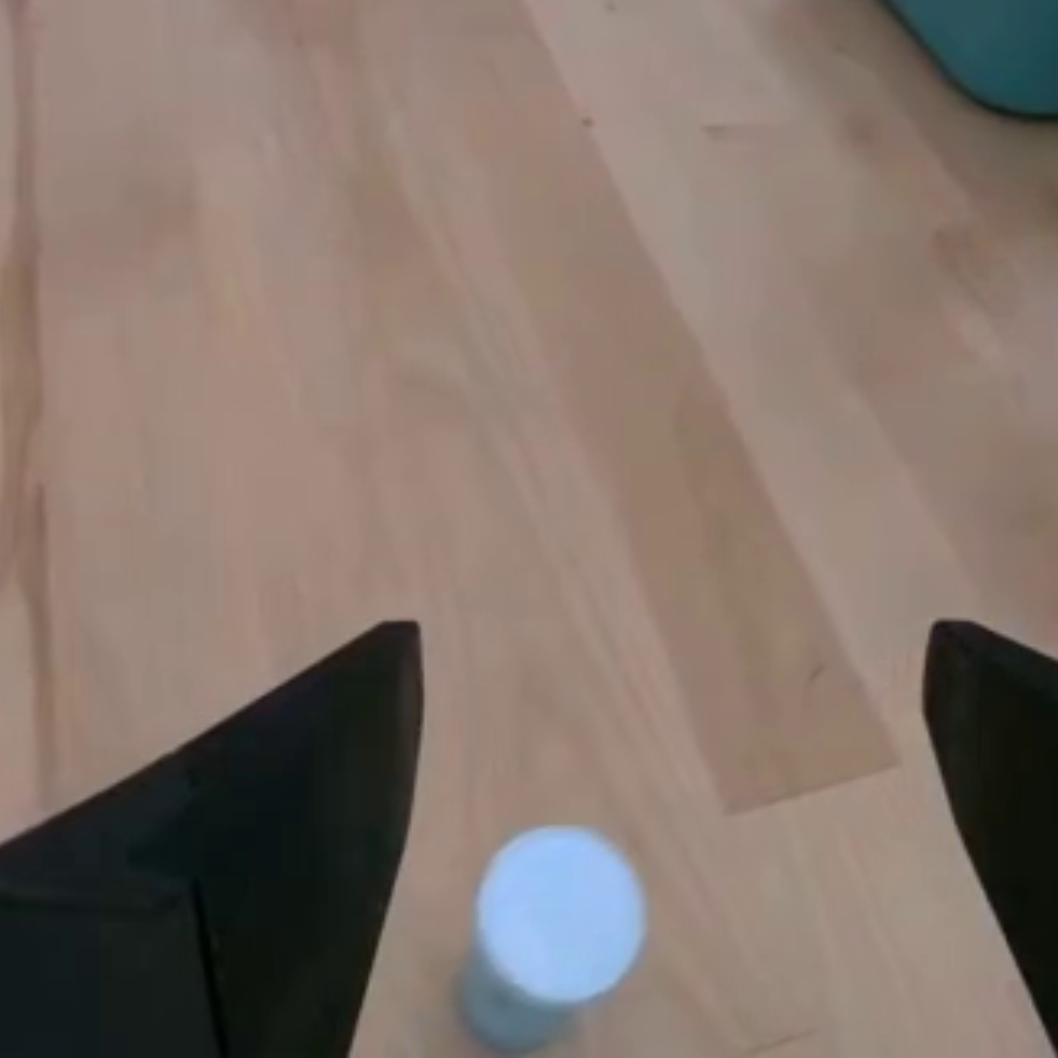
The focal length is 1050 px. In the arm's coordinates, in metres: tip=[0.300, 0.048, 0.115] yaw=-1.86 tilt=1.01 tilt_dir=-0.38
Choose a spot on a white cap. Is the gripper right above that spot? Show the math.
White cap: at (558, 926)
Going straight down, the gripper lands at: (579, 867)
Gap right in the picture ≈ -0.003 m
Gap up in the picture ≈ -0.009 m
Picture right, in the arm's axes = (cos(yaw), sin(yaw)) = (cos(-1.86), sin(-1.86)) = (-0.285, -0.958)
Picture up, in the arm's axes = (-sin(yaw), cos(yaw)) = (0.958, -0.285)
Move = gap right * picture right + gap up * picture up = -0.003 * (-0.285, -0.958) + (-0.009) * (0.958, -0.285) = (-0.008, 0.005) m
New position = tip + move = (0.300, 0.048) + (-0.008, 0.005) = (0.292, 0.053) m
Distance to move = sqrt((-0.008)^2 + 0.005^2) = 0.009 m
Lined up (within 0.02 m)? 0.009 < 0.02, so yes
